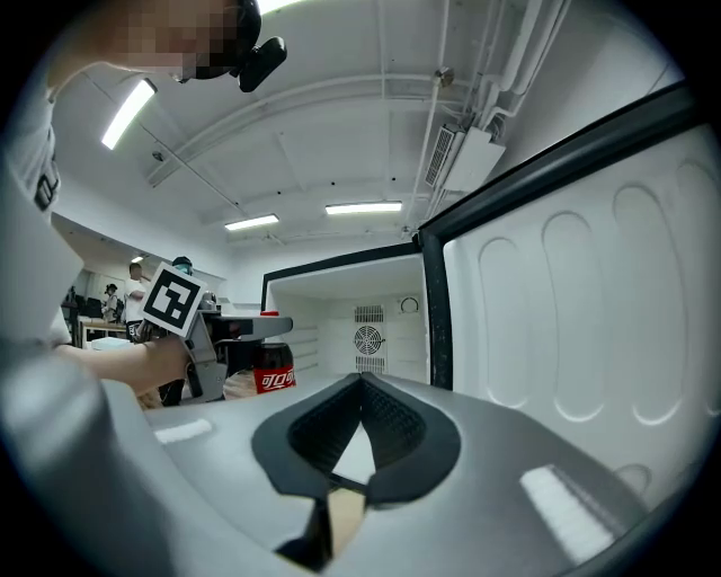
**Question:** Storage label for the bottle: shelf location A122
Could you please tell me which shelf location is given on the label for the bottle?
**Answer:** The label gives the shelf location as A122.

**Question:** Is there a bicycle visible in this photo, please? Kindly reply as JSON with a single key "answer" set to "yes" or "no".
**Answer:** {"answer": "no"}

**Question:** The bottle near (270, 379) is how far from the camera? Use a full sentence.
**Answer:** From the lens, the bottle near (270, 379) is about 0.22 metres away.

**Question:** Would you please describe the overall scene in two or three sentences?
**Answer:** This is a fisheye view of a white indoor room with ceiling lights and exposed pipes, with dark gripper jaws in the foreground. An open white cabinet resembling a small refrigerator stands ahead, and a bottle with a red label is held near it by another gripper carrying a black-and-white marker. A person is close by on the left, and other people can be seen in the background.

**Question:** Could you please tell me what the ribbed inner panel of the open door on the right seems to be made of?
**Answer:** White molded plastic

